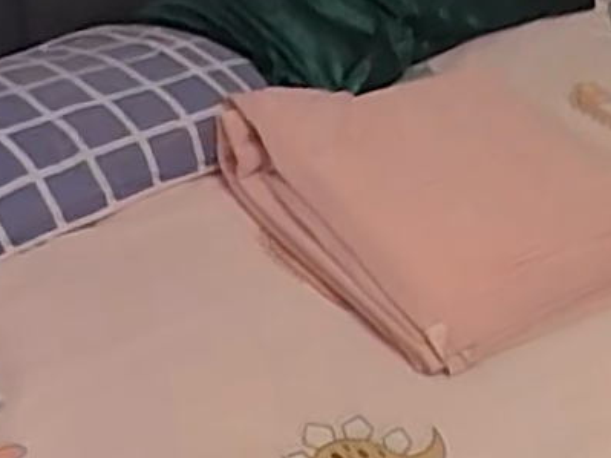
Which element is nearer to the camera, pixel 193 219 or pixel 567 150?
pixel 193 219

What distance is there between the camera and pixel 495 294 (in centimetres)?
116.1

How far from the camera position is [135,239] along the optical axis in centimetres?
123.0

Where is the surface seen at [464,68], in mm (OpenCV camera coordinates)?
(244, -249, 1607)

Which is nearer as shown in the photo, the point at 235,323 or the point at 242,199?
the point at 235,323

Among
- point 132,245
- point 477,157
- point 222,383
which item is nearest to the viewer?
point 222,383

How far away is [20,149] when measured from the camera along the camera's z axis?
4.100ft

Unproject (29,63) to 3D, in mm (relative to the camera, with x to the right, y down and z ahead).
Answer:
(-386, -233, 1390)

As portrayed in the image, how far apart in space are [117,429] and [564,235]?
23.65 inches

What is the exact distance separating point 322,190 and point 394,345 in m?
0.246

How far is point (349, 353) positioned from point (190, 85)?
488mm

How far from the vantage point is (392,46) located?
5.182ft

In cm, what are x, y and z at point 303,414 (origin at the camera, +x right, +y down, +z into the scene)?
(-0.2, 18.9, 103.2)

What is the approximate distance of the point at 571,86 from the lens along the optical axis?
1.618 meters

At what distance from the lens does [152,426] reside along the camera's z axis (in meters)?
1.014

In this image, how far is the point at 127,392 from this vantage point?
1.045 meters

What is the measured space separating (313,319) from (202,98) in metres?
0.410

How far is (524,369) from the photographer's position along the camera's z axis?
1101mm

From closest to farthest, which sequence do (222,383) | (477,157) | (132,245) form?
(222,383) → (132,245) → (477,157)

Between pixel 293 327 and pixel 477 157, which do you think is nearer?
pixel 293 327

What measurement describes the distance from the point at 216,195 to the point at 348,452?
43.5 cm

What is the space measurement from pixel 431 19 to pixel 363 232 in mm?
540

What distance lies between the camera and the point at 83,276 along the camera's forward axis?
1176 millimetres
